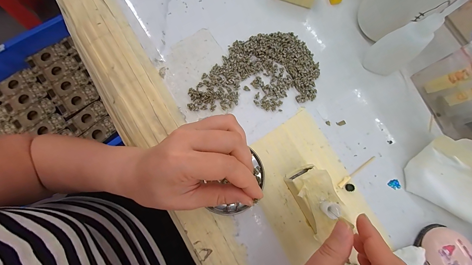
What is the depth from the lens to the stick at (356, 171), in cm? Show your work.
Edges: (339, 187), (373, 156)
Actual size across the line of sight ≈ 5.5 cm
Size in the image = √((373 − 339)² + (187 − 156)²) = 46 px
Focal length ≈ 210 px
Depth = focal length × actual size / size in the image = 210 × 5.5 / 46 = 25.1 cm
